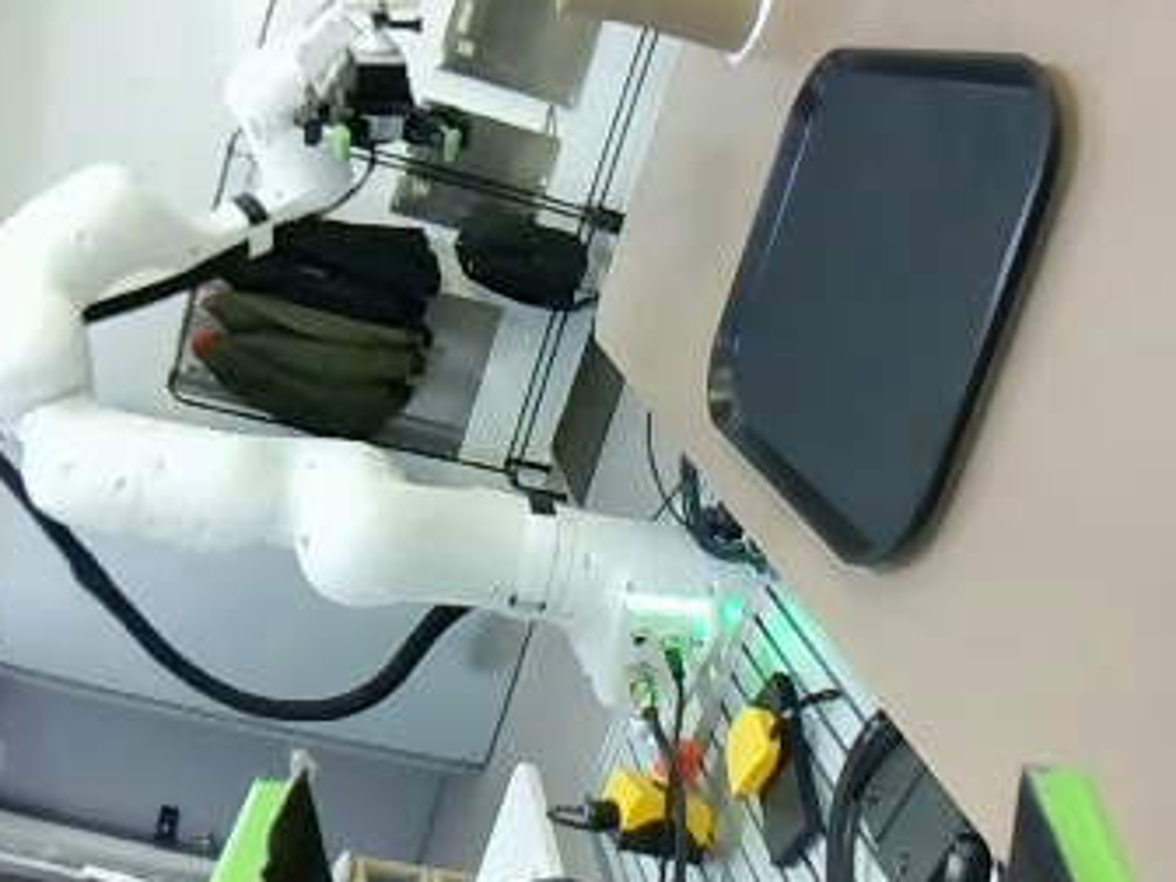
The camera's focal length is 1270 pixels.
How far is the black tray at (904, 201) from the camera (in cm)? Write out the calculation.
Actual span ≈ 26.3 cm
Edges: (801, 512), (957, 55)
Apparent span = √((957 − 801)² + (512 − 55)²) = 483 px
Distance from the camera = focal length × actual span / apparent span = 1270 × 26.3 / 483 = 69.2 cm
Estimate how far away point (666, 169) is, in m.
1.153
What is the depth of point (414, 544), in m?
1.050
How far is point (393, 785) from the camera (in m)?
4.882
